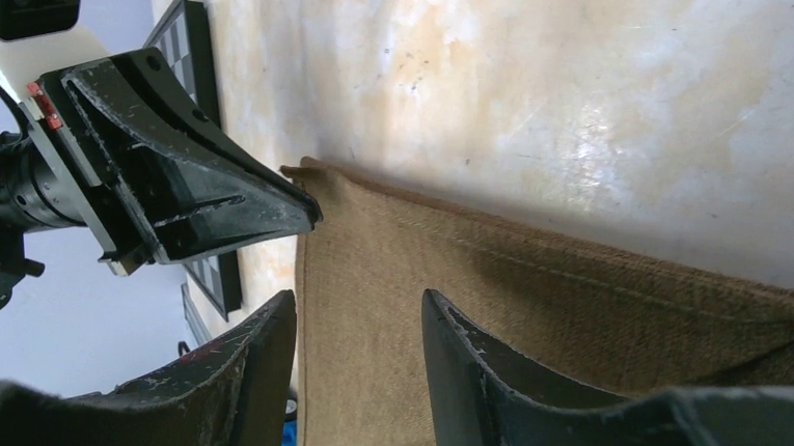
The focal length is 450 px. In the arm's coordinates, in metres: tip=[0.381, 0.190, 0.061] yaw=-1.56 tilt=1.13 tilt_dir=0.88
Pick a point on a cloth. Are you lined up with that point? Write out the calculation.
Cloth: at (640, 323)
Where the gripper would land, going straight down: (452, 278)
Error right in the image: about 0.069 m
Error up in the image: about 0.008 m (as if seen from straight overhead; perspective puts the point's pixel below the landing spot)
Image right, in the arm's axes = (cos(yaw), sin(yaw)) = (cos(-1.56), sin(-1.56)) = (0.011, -1.000)
Image up, in the arm's axes = (-sin(yaw), cos(yaw)) = (1.000, 0.011)
Move = error right * image right + error up * image up = 0.069 * (0.011, -1.000) + 0.008 * (1.000, 0.011) = (0.009, -0.069) m
Goal = tip + move = (0.381, 0.190) + (0.009, -0.069) = (0.390, 0.121) m
Length of the move = sqrt(0.009^2 + (-0.069)^2) = 0.070 m
Lined up (within 0.02 m)? 0.070 >= 0.02, so no
